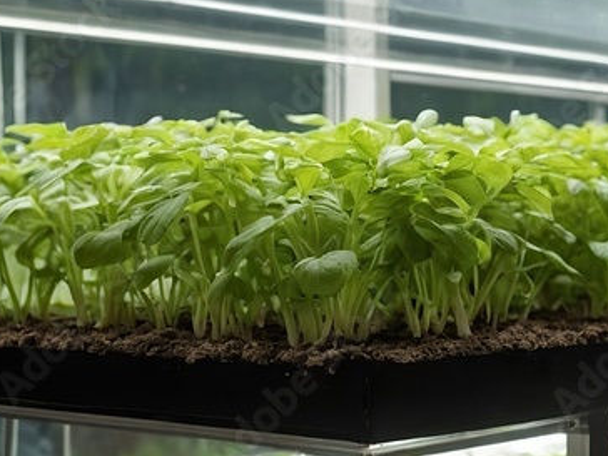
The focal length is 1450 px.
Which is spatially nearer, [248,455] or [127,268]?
[127,268]

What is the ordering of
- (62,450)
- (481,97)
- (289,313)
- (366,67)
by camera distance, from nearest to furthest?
(289,313) < (366,67) < (481,97) < (62,450)

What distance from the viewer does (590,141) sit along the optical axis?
2.83 metres

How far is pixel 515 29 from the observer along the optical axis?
2830 mm

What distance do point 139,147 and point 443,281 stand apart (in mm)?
577

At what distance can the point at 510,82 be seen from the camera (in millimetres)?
3443

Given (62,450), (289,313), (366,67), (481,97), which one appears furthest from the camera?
(62,450)

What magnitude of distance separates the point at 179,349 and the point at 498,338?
1.62ft

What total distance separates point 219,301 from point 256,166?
0.22 metres

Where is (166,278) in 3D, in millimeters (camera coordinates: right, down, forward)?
(-233, 86, 2514)

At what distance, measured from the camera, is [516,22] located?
109 inches

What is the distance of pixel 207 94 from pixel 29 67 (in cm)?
49

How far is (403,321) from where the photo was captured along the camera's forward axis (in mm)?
2342

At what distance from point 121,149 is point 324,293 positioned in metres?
0.66

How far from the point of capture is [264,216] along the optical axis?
2.24 meters

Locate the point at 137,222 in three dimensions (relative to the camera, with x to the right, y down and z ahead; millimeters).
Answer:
(-251, -7, 2248)

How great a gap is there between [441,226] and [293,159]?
312 millimetres

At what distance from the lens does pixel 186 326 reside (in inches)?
97.0

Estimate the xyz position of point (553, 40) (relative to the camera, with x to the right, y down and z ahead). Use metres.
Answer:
(0.52, -0.39, 2.99)

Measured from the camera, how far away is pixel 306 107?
12.0ft

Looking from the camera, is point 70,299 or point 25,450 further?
point 25,450

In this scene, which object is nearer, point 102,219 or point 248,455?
point 102,219

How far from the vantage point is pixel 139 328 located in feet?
8.19
